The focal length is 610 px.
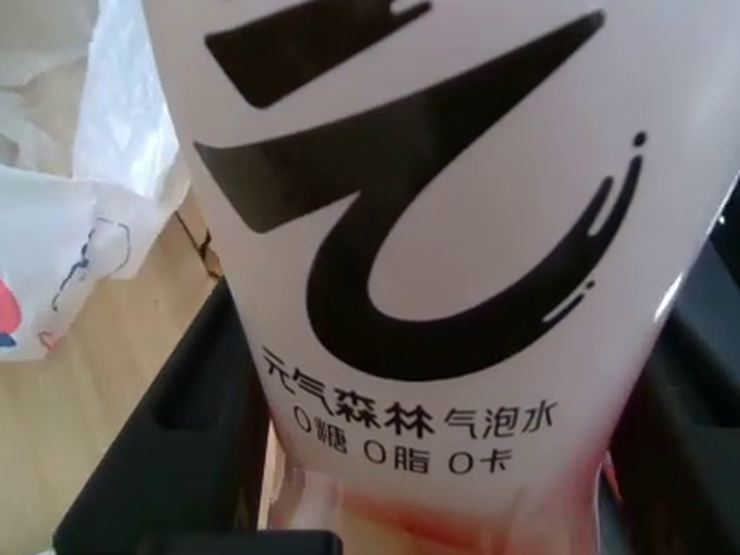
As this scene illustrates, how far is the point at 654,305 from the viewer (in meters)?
0.072

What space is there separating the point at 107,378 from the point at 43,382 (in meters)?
0.053

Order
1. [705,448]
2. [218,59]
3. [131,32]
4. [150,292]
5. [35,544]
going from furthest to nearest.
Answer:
1. [150,292]
2. [131,32]
3. [35,544]
4. [705,448]
5. [218,59]

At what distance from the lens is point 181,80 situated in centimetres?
6.1

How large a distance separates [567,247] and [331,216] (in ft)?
0.079

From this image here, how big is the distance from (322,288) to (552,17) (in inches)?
1.39

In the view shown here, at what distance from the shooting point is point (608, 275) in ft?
0.211

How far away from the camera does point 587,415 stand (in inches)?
3.20

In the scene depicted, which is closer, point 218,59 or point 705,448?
point 218,59

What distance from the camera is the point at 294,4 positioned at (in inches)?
1.97

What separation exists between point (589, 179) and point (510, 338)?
0.020 meters

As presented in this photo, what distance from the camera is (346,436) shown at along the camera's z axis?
3.22 inches

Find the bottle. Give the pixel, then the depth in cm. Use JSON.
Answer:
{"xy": [434, 216], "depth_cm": 5.8}

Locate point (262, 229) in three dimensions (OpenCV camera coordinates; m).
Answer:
(-0.012, -0.005, 0.066)

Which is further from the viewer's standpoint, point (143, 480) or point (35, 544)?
point (35, 544)

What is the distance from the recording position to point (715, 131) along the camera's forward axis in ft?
0.187

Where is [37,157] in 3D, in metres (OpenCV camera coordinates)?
(-0.207, -0.075, 0.379)

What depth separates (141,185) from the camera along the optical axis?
13.64 inches
